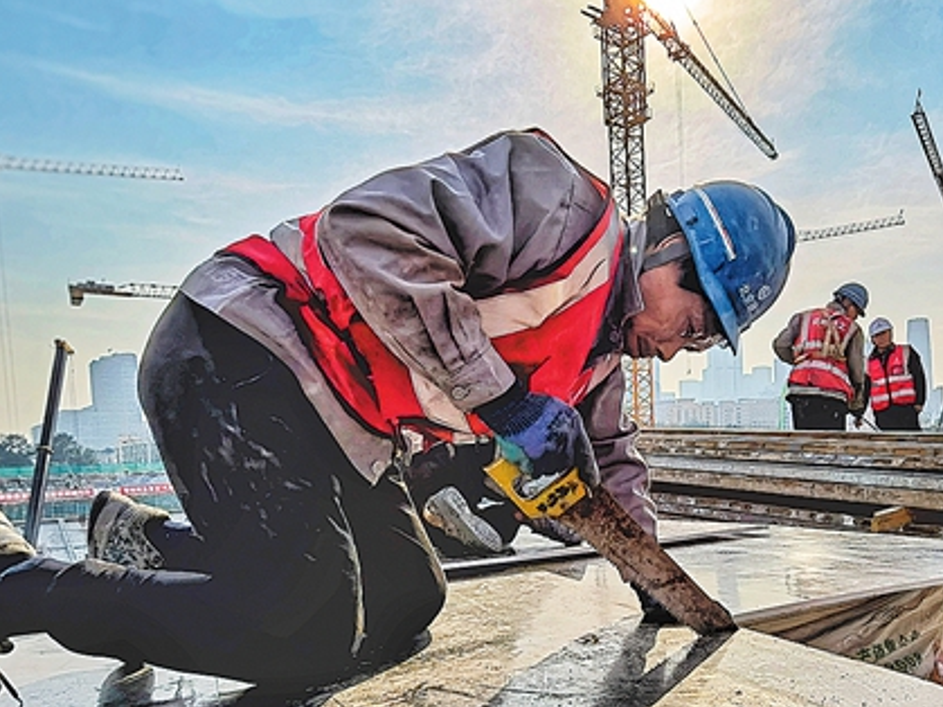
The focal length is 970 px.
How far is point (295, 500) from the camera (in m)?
1.243
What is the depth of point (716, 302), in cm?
137.8
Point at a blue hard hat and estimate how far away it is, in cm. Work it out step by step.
Location: (734, 248)
Edges: (716, 183), (755, 318)
Apparent span = sqrt((755 - 716)^2 + (318 - 183)^2) = 141 px
Physical span: about 19.9 cm
Distance = focal length * physical span / apparent span = 970 * 19.9 / 141 = 136.9 cm
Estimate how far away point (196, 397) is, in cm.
122.9
